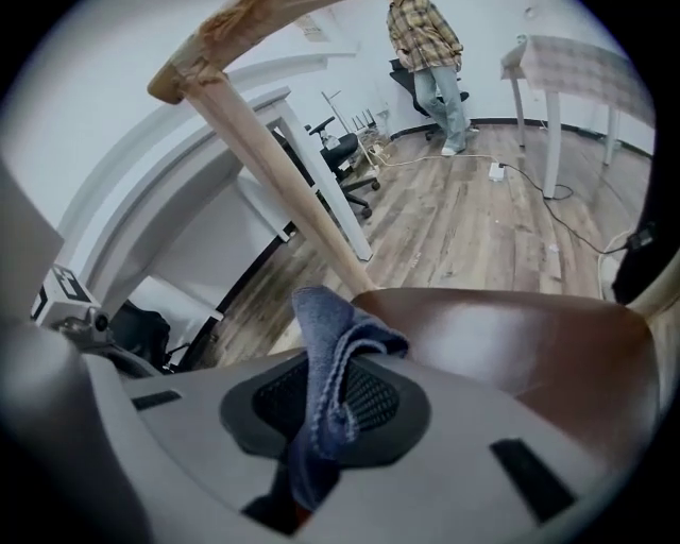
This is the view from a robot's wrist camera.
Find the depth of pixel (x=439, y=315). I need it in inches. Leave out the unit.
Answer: 4.7
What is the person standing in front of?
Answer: The person is standing in front of a black office chair.
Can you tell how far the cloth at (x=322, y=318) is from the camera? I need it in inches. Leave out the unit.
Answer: 3.6
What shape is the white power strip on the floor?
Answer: rectangular
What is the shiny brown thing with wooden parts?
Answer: a chair
